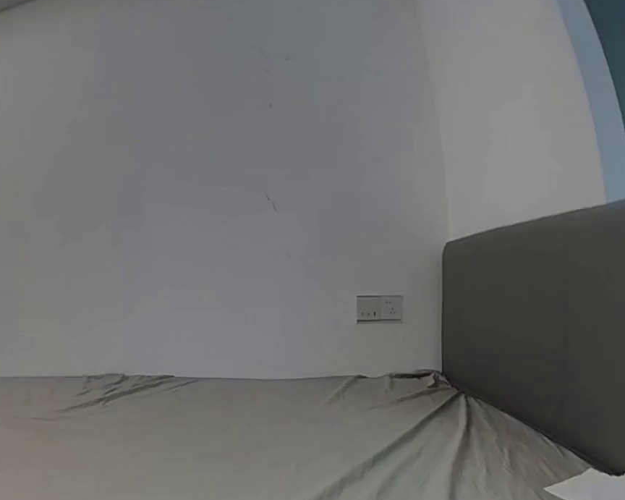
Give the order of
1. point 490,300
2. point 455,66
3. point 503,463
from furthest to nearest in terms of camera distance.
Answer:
point 455,66, point 490,300, point 503,463

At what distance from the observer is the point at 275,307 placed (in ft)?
4.895

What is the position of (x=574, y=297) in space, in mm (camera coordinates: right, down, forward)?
(580, 65, 807)

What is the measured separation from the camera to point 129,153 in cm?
148.0

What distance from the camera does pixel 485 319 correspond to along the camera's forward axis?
1.202 m

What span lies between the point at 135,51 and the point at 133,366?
4.286 feet

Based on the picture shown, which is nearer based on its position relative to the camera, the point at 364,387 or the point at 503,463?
the point at 503,463

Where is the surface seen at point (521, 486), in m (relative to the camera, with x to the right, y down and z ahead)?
(0.385, 0.370, 0.582)

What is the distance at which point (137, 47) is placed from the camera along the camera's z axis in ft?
5.014

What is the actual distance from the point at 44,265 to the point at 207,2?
1314 millimetres

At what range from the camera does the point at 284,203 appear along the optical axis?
153.2 centimetres

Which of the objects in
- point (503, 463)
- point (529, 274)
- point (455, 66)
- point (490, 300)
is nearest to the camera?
point (503, 463)

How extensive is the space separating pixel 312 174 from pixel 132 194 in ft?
2.236

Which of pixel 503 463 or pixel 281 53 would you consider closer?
pixel 503 463

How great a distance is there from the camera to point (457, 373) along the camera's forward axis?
1.357 metres

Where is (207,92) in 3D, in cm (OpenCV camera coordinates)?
(-37.5, -63.3, 154.1)

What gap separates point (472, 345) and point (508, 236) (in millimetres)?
380

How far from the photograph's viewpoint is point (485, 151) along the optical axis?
4.312 ft

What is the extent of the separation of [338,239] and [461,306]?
0.498 metres

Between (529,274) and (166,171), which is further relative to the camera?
(166,171)

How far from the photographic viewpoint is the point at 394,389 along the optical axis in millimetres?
1277

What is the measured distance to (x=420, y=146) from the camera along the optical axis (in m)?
1.619

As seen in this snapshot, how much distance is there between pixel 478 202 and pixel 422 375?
0.658m
